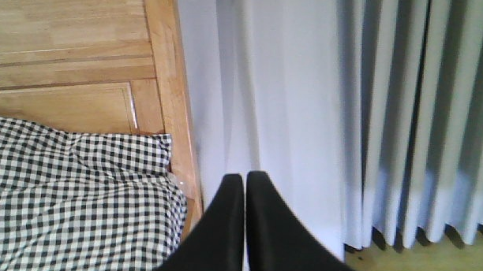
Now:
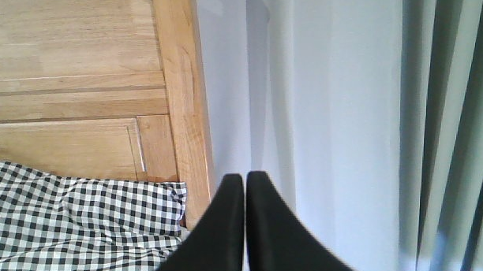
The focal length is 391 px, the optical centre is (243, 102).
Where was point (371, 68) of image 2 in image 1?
[314, 40]
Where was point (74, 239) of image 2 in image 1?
[83, 176]
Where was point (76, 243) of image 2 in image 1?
[85, 178]
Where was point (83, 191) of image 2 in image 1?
[87, 141]
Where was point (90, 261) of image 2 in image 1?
[98, 188]
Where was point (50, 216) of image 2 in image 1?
[63, 158]
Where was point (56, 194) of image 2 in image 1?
[65, 144]
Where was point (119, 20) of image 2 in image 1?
[115, 3]
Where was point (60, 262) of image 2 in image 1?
[74, 189]
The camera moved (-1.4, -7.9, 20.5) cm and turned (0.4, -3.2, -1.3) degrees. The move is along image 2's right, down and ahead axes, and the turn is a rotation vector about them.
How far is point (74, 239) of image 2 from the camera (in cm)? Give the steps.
Match in image 1: (83, 176)
Lens distortion: small
Without the rotation = (83, 176) rotated by (-0.4, 3.2, 1.3) degrees = (106, 174)
Parallax in y = 174 − 239 = -65 px
Pixels from centre = 174 − 102 = 72 px
Depth = (focal length × move down − pixels from centre × move ahead) ÷ parallax = (391 × (-7.9) − 72 × 20.5) ÷ (-65) = (-3088.9 − 1476) ÷ (-65) = -4564.9 ÷ (-65) = 70.2 cm
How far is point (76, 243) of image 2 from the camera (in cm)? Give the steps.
Match in image 1: (85, 178)
Lens distortion: small
Without the rotation = (85, 178) rotated by (-0.4, 3.2, 1.3) degrees = (108, 176)
Parallax in y = 176 − 243 = -67 px
Pixels from centre = 176 − 102 = 74 px
Depth = (focal length × move down − pixels from centre × move ahead) ÷ parallax = (391 × (-7.9) − 74 × 20.5) ÷ (-67) = (-3088.9 − 1517) ÷ (-67) = -4605.9 ÷ (-67) = 68.7 cm
